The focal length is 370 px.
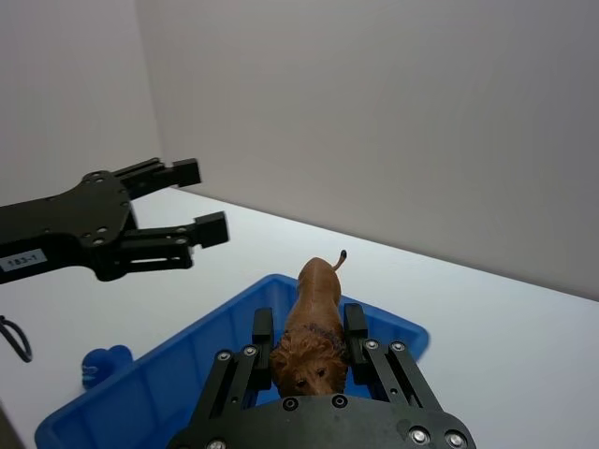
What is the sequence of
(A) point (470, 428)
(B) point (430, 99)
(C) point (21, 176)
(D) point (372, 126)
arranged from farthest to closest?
(C) point (21, 176) → (D) point (372, 126) → (B) point (430, 99) → (A) point (470, 428)

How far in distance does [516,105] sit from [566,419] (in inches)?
12.82

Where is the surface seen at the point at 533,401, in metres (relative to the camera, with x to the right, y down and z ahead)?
(0.205, 0.154, 0.318)

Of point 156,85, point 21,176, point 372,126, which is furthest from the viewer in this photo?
point 156,85

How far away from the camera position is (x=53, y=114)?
65.9 cm

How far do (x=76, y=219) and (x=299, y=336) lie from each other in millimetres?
150

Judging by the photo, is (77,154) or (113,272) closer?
(113,272)

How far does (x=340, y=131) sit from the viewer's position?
0.574m

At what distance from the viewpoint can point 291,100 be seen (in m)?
0.604

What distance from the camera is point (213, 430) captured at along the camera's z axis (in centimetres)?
9.5

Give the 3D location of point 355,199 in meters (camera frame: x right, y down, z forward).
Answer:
(0.094, -0.041, 0.606)

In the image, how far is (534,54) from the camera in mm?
398

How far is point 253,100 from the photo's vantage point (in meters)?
0.652

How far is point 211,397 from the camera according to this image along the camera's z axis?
0.116 m

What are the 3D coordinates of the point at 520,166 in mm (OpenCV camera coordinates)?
(270, -70, 444)

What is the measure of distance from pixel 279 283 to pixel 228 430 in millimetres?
290

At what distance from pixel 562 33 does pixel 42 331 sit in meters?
0.684

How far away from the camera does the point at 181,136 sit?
32.15 inches

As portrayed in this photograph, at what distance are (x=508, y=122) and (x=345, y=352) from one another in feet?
1.340

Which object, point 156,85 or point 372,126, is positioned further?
point 156,85

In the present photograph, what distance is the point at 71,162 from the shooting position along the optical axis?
2.322 ft

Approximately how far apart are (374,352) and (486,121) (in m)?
0.411

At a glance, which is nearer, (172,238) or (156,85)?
(172,238)
